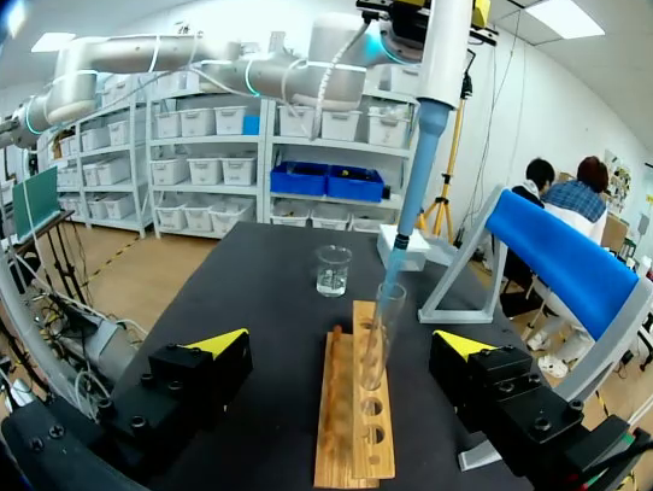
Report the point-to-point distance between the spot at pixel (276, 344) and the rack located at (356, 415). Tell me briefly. 8.1in
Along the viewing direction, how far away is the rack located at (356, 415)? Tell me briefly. I'd estimate 7.7in.
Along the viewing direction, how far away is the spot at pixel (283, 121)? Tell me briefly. It's roughly 67.1in from the lens.
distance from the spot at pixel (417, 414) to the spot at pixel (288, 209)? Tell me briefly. That's roughly 83.4in.
